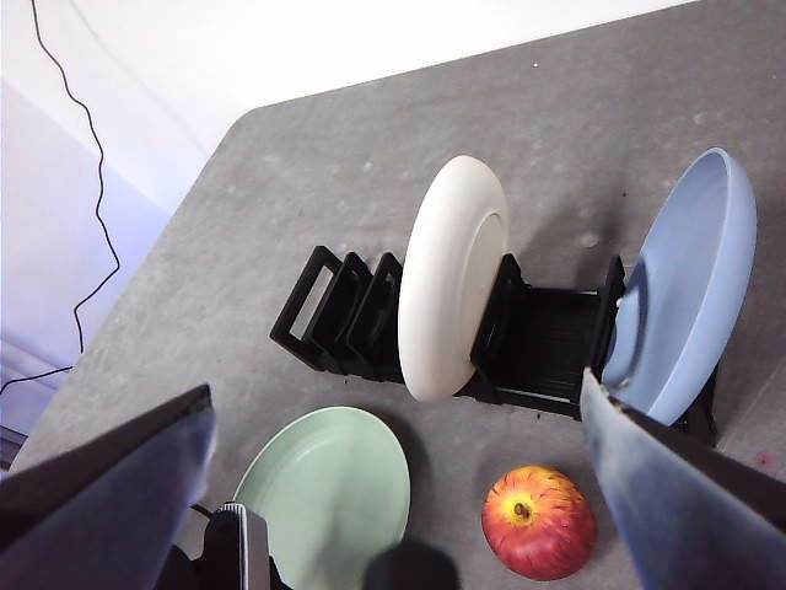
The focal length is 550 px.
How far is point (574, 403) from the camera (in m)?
0.435
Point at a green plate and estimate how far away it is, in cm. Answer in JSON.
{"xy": [326, 491], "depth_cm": 52.9}
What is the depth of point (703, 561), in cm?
9.1
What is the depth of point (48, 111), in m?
1.324
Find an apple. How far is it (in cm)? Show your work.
Location: (538, 523)
Opposite edges: (502, 561), (577, 487)
Apparent size = √((577 - 502)² + (561 - 487)²) = 105 px
Real size ≈ 7.0 cm
Depth = focal length · real size / apparent size = 550 · 7.0 / 105 = 36.7 cm
